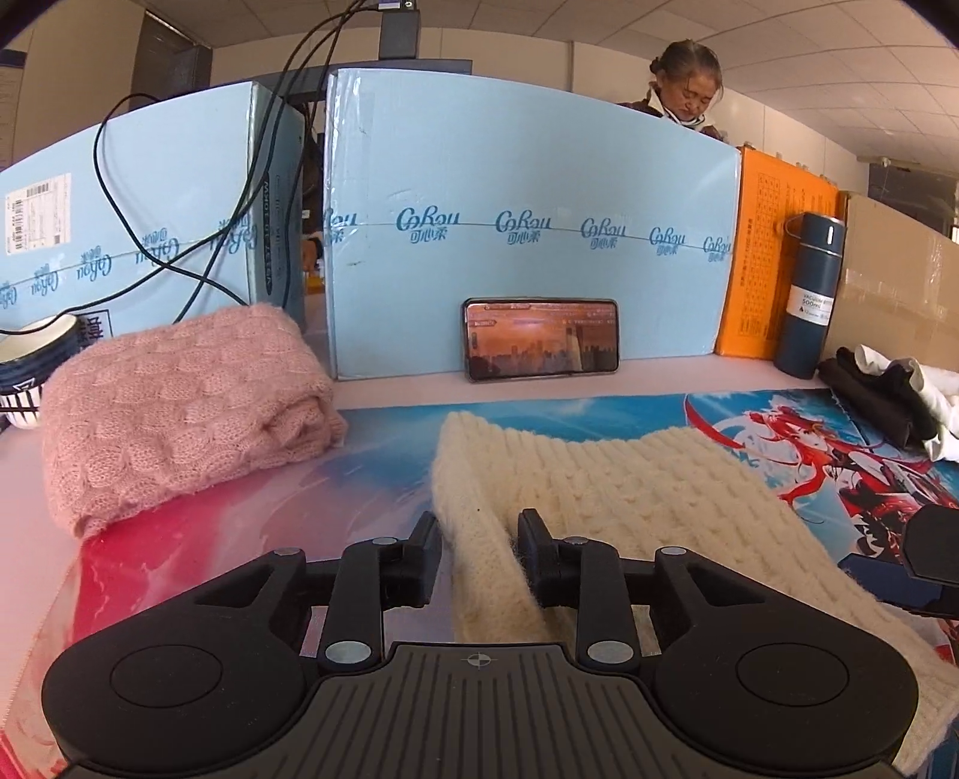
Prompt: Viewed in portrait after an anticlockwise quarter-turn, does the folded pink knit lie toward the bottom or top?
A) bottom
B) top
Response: A

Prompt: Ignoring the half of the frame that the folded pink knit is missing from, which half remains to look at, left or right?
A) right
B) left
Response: B

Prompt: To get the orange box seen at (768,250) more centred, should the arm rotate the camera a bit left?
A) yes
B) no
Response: B

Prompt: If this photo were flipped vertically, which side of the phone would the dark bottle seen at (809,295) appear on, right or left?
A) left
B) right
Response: B

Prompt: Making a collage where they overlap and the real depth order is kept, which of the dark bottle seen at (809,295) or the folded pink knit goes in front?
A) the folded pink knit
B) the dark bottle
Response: A

